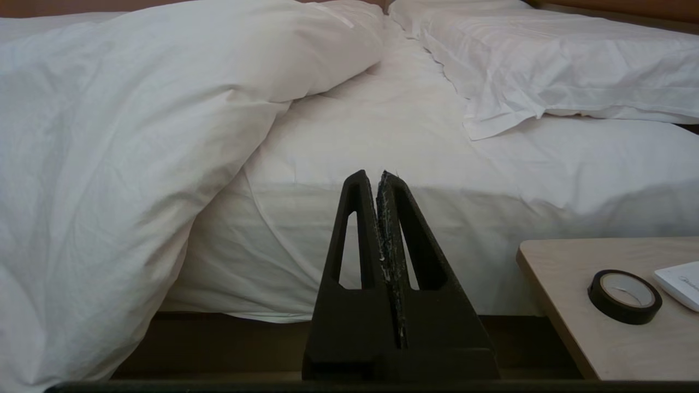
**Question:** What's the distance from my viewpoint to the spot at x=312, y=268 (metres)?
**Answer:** 0.496 metres

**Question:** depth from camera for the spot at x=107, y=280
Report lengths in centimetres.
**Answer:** 34.3 centimetres

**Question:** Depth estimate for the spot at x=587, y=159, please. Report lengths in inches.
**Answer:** 18.4 inches

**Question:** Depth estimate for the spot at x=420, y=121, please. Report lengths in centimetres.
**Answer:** 55.2 centimetres

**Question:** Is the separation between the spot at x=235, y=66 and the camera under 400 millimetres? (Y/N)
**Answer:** N

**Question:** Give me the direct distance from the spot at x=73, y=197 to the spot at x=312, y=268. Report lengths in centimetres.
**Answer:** 29.2 centimetres

